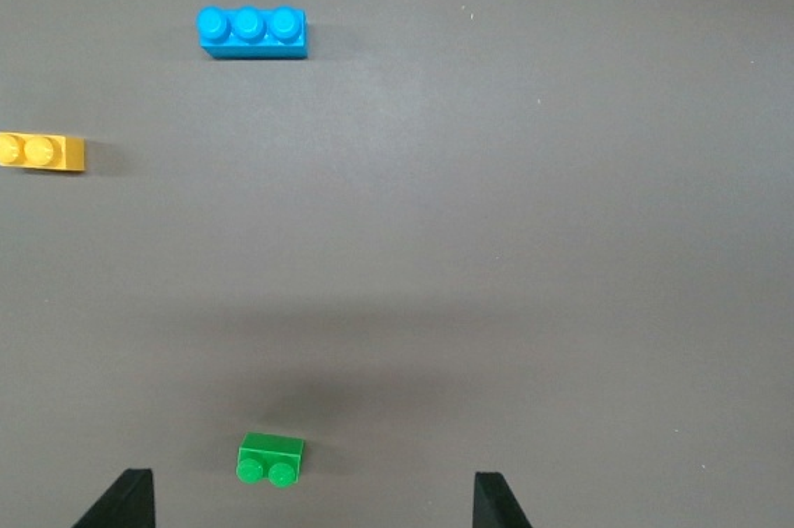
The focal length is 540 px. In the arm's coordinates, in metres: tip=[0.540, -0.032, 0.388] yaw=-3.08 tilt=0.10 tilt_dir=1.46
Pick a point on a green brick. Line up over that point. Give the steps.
Green brick: pixel (270, 457)
Going straight down, the gripper lands at: (347, 268)
Gap right in the picture ≈ -0.079 m
Gap up in the picture ≈ -0.181 m
Picture right, in the arm's axes = (cos(yaw), sin(yaw)) = (cos(-3.08), sin(-3.08)) = (-0.998, -0.062)
Picture up, in the arm's axes = (-sin(yaw), cos(yaw)) = (0.062, -0.998)
Move = gap right × picture right + gap up × picture up = -0.079 × (-0.998, -0.062) + (-0.181) × (0.062, -0.998) = (0.068, 0.186) m
New position = tip + move = (0.540, -0.032) + (0.068, 0.186) = (0.608, 0.154) m
Distance to move = √(0.068² + 0.186²) = 0.198 m
Lined up before moving (within 0.02 m)? 0.198 ≥ 0.02, so no
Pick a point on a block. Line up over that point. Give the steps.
Block: pixel (249, 31)
Going straight down, the gripper lands at: (347, 268)
Gap right in the picture ≈ -0.080 m
Gap up in the picture ≈ 0.218 m
Picture right, in the arm's axes = (cos(yaw), sin(yaw)) = (cos(-3.08), sin(-3.08)) = (-0.998, -0.062)
Picture up, in the arm's axes = (-sin(yaw), cos(yaw)) = (0.062, -0.998)
Move = gap right × picture right + gap up × picture up = -0.080 × (-0.998, -0.062) + 0.218 × (0.062, -0.998) = (0.093, -0.213) m
New position = tip + move = (0.540, -0.032) + (0.093, -0.213) = (0.633, -0.245) m
Distance to move = √(0.093² + (-0.213)²) = 0.232 m
Lined up before moving (within 0.02 m)? 0.232 ≥ 0.02, so no
